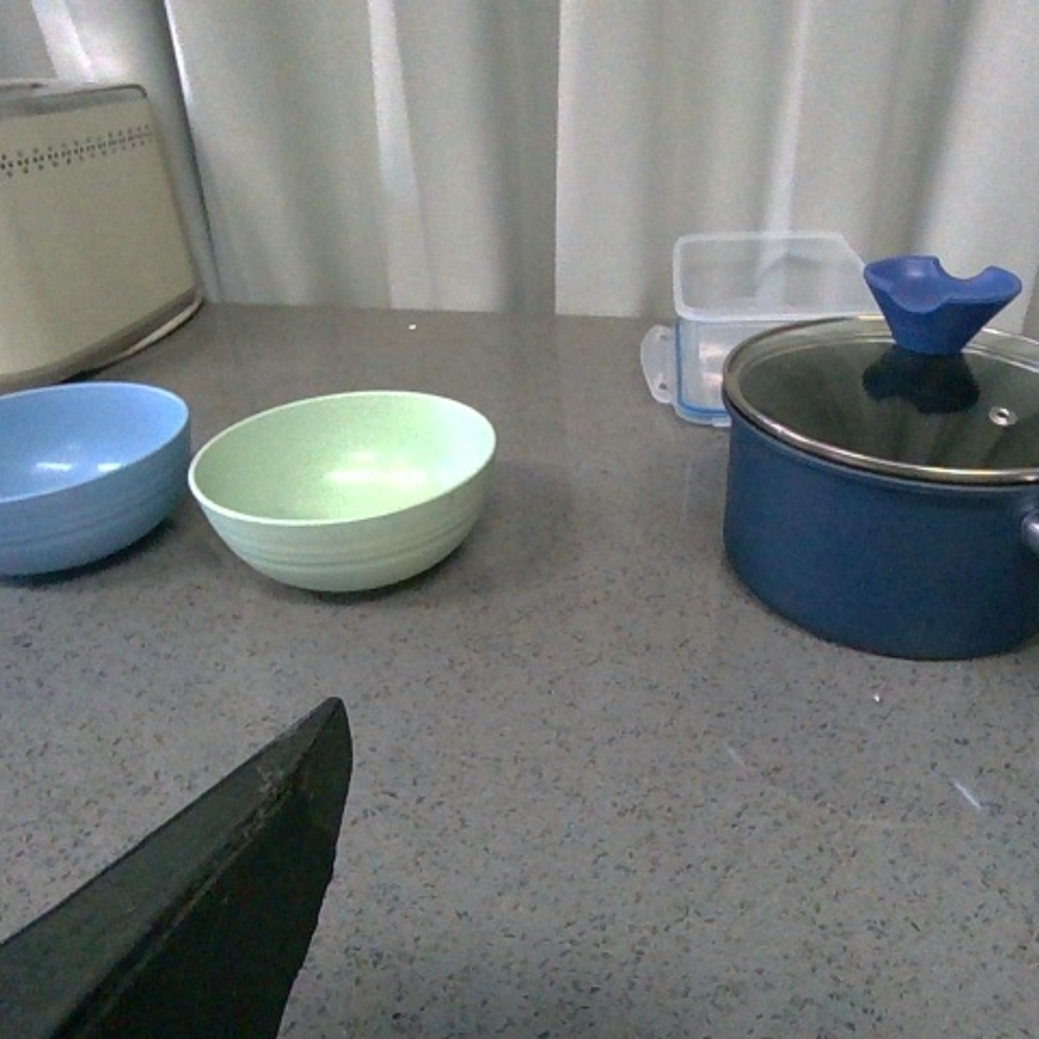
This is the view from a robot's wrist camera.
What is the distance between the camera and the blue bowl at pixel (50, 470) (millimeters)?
442 millimeters

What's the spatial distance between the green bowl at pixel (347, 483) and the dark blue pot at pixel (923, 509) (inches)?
10.9 inches

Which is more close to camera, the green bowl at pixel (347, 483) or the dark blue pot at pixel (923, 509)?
The dark blue pot

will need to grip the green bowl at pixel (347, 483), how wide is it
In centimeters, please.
12.1 centimeters

